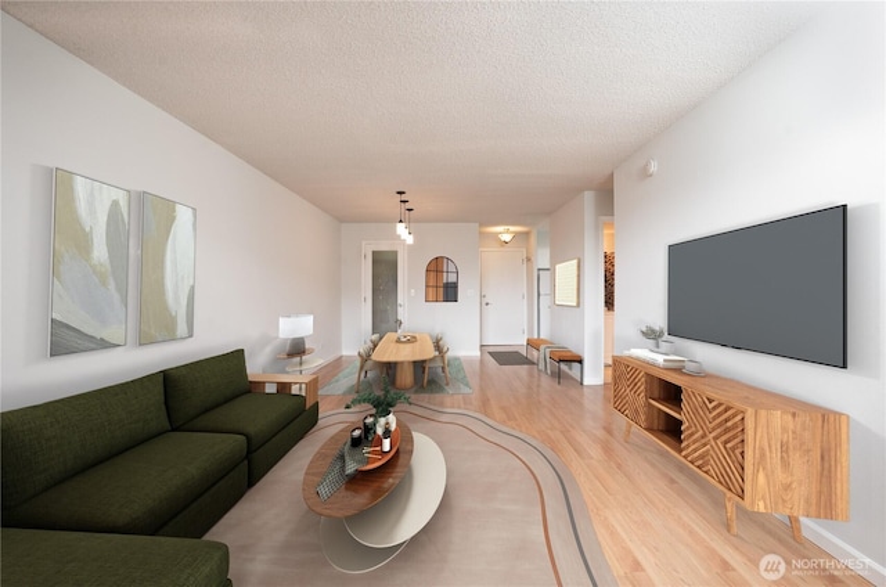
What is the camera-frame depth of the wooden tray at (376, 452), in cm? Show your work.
Edge pixels: (358, 469), (400, 439)
Physical size parallel to the image plane: about 30.8 cm
Size in pixels = sqrt((400 - 358)^2 + (469 - 439)^2) = 52 px
Focal length: about 310 px
Depth = focal length * physical size / size in pixels = 310 * 30.8 / 52 = 183.6 cm
